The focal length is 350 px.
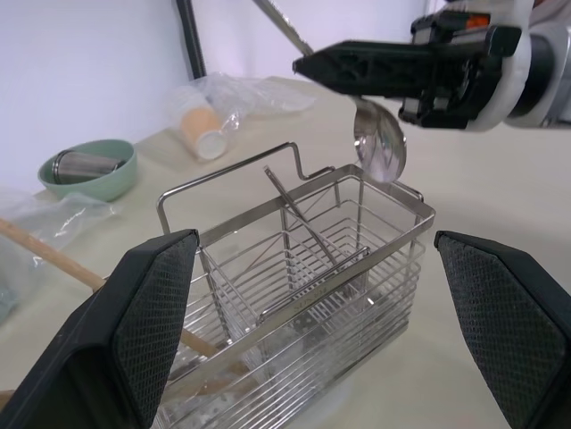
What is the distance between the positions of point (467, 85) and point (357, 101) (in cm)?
5.8

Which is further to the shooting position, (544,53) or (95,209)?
(95,209)

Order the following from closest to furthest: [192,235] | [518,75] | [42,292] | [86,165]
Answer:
[192,235]
[518,75]
[42,292]
[86,165]

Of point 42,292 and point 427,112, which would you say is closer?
point 427,112

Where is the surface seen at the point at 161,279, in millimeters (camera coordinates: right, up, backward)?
(-26, -13, -74)

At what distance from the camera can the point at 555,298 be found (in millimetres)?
62

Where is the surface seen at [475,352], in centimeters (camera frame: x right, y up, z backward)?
(4.5, -3.2, -8.2)

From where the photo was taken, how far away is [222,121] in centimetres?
58.7

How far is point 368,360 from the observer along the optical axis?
28.4 centimetres

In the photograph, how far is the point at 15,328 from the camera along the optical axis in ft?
1.129

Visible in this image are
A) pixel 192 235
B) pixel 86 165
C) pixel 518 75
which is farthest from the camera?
pixel 86 165

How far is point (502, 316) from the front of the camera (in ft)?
0.234

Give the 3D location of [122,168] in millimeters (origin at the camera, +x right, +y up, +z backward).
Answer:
(-226, 64, -486)

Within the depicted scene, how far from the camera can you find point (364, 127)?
0.217 metres

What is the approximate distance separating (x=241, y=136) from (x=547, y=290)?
2.025 ft

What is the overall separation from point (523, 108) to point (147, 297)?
0.753 ft

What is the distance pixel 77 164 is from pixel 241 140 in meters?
0.263

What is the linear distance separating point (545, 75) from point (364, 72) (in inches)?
4.19

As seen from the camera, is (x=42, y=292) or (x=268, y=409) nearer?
(x=268, y=409)

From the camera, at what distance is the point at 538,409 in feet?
0.200

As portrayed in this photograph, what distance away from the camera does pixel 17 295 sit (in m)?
0.351

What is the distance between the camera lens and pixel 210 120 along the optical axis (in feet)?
1.900

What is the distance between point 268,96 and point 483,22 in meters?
0.540
